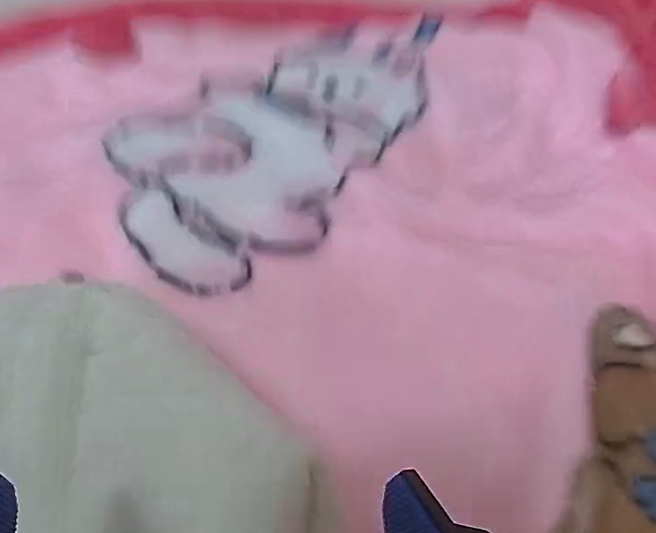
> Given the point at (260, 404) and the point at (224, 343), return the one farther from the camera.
the point at (224, 343)
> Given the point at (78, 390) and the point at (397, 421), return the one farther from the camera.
the point at (397, 421)
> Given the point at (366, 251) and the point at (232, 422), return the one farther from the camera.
the point at (366, 251)
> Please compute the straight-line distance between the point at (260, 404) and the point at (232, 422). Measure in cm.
1.2 cm
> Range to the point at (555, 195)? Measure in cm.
37.2 cm
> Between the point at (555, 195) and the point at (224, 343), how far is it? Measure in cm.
26.1 cm
